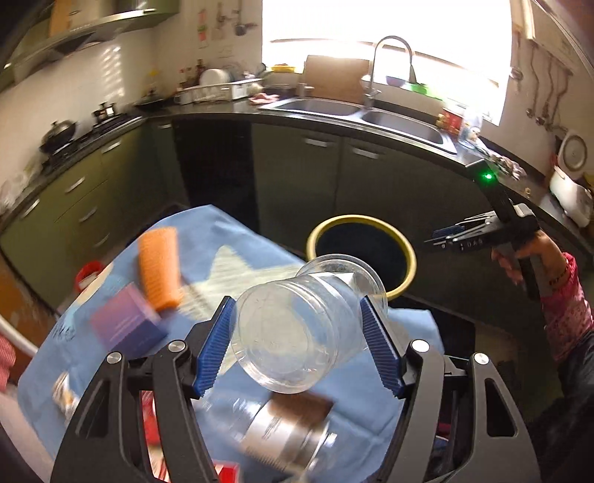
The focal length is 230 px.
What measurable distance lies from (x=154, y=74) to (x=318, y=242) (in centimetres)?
206.7

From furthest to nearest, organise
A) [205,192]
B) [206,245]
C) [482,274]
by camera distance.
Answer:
[205,192] → [482,274] → [206,245]

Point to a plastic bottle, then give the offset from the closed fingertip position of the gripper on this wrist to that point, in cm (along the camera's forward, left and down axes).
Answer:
(275,435), offset (4.6, 2.0, 16.4)

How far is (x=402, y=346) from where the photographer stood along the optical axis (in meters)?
0.073

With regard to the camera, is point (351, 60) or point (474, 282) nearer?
point (474, 282)

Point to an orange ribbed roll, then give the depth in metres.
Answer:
(160, 268), 0.303 metres

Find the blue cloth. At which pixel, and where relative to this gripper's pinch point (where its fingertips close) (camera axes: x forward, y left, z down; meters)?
(241, 245), offset (0.256, 0.091, -0.033)

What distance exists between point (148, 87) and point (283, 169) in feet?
5.415

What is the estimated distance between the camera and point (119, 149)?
1010 mm

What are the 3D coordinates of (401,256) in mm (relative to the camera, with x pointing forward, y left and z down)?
(455, -230, 25)

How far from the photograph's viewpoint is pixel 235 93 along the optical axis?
1023 mm

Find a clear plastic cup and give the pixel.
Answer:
(297, 320)

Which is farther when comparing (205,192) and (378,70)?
(205,192)

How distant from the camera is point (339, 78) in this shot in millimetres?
946

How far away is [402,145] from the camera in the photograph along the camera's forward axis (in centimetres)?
60.5

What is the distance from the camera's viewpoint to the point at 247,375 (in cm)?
23.6

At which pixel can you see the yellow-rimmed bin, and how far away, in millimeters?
[405,256], 440 millimeters

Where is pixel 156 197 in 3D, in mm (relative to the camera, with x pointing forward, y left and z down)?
(1436, 1021, -349)

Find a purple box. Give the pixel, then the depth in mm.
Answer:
(126, 323), 195 mm

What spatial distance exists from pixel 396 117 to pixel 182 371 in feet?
3.694

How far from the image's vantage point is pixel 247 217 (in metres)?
1.237

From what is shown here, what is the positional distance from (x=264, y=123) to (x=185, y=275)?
2.280ft

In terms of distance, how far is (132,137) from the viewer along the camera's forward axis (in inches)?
41.49
